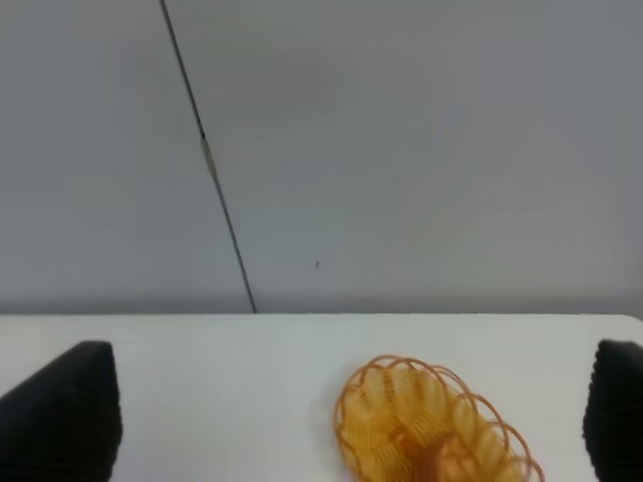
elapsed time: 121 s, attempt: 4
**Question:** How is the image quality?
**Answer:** Slightly soft, with even lighting.

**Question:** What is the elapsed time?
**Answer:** The elapsed time is 121 s.

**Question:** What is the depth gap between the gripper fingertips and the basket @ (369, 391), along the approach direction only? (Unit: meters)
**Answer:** Something like 0.357 meters.

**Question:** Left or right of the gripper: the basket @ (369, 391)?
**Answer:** Should be right.

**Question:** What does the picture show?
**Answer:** A yellow-orange basket with a brown object in it sits on a white surface in front of a plain grey wall, with dark gripper fingers at both sides.

